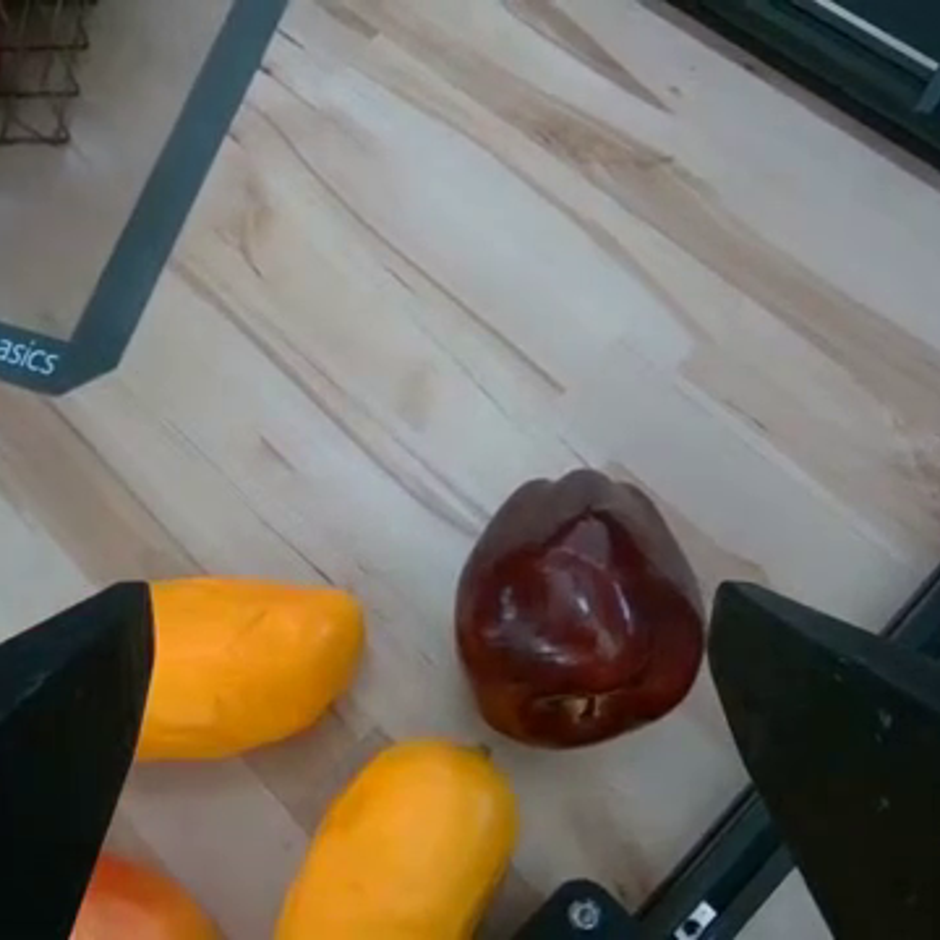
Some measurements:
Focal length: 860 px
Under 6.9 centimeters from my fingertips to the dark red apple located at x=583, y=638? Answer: no
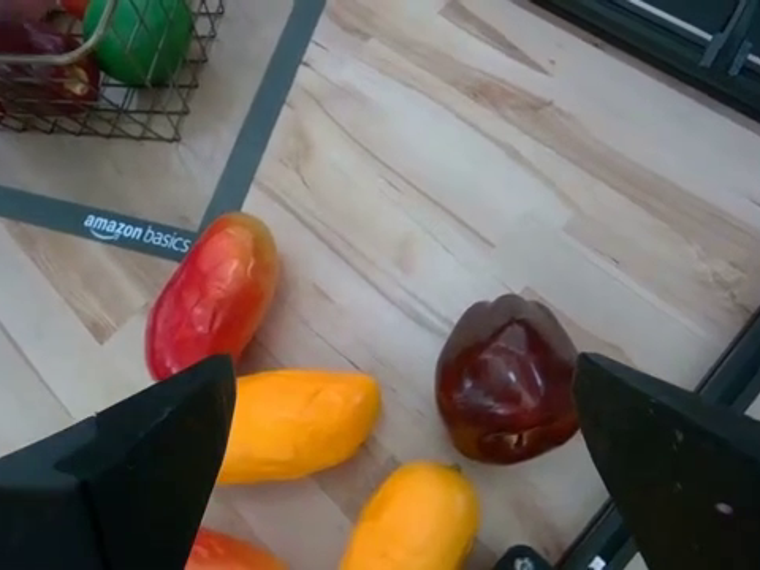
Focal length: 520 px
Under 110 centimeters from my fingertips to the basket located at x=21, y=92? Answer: yes
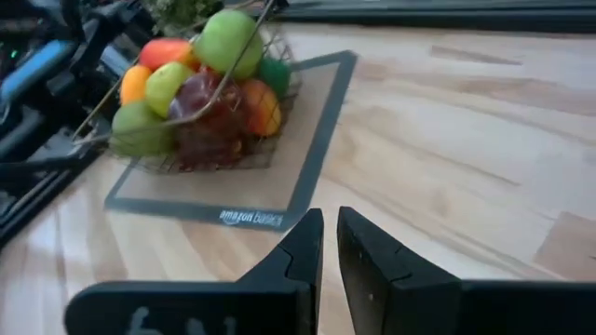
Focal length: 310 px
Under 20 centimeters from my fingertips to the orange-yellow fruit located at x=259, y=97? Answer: no
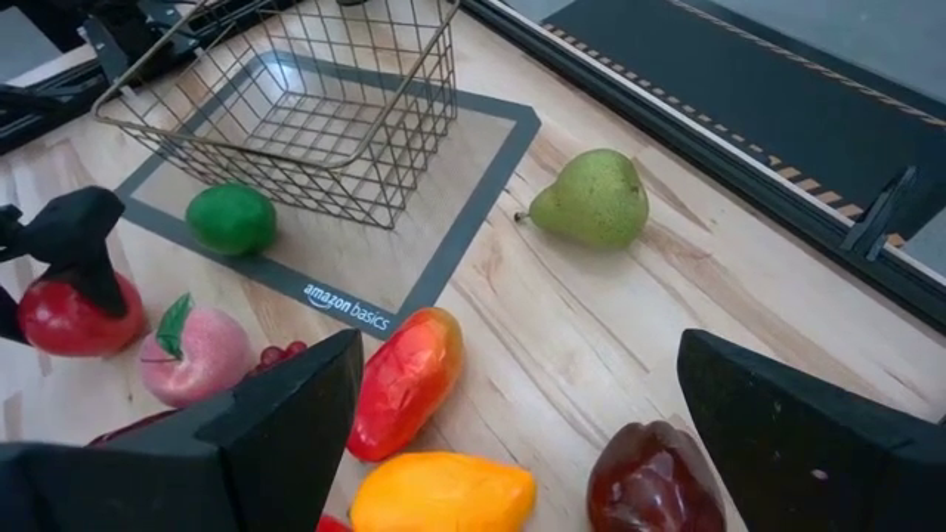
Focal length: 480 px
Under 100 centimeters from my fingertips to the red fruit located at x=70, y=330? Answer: yes
